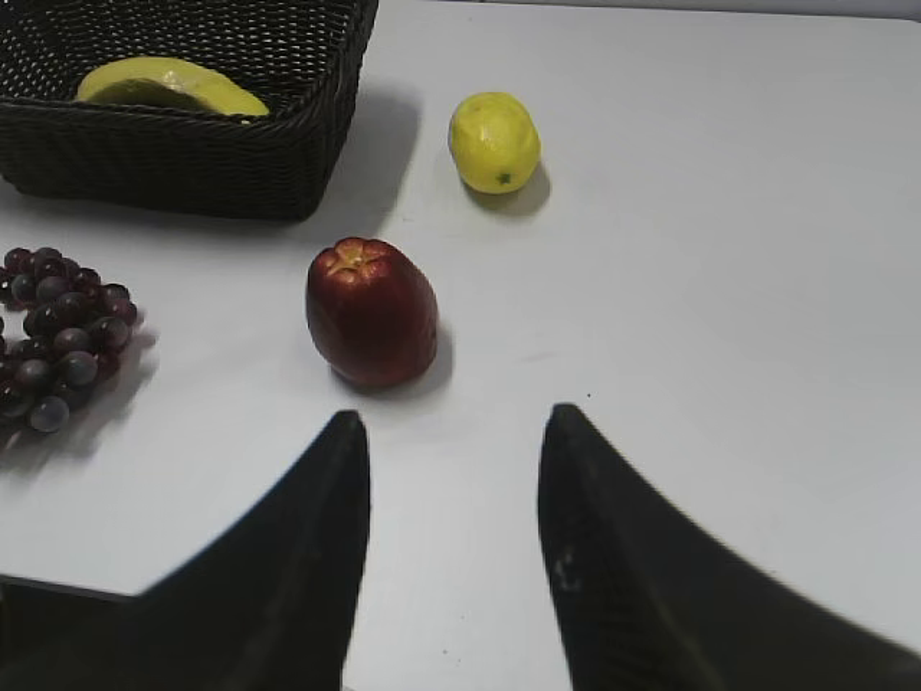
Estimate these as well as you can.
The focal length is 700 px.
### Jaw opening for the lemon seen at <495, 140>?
Something like 0.060 m.

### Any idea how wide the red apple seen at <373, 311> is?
I'd put it at 0.072 m.

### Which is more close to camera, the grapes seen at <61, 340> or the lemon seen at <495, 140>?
It's the grapes.

